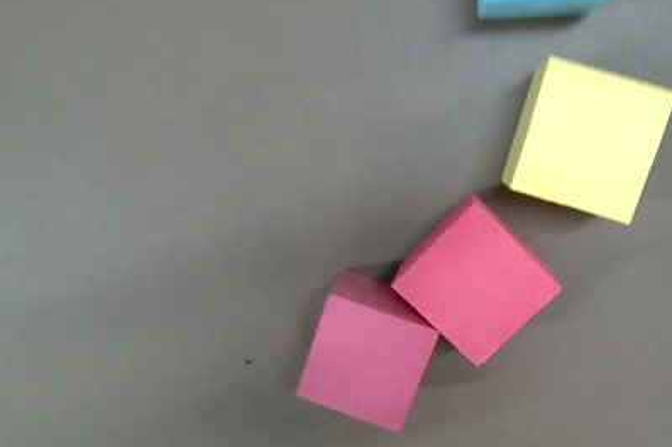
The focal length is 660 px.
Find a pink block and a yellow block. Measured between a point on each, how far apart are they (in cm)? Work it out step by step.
Pink block: pixel (478, 283), depth ≈ 31.7 cm
Yellow block: pixel (591, 127), depth ≈ 29.7 cm
Gap across the image ≈ 8.6 cm
Depth gap = 31.7 − 29.7 = 2.0 cm
Straight-line distance = √(gap across the image² + depth gap²) = √(8.6² + 2.0²) = 8.8 cm
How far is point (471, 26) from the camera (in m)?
0.345
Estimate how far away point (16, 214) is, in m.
0.384
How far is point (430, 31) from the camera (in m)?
0.347
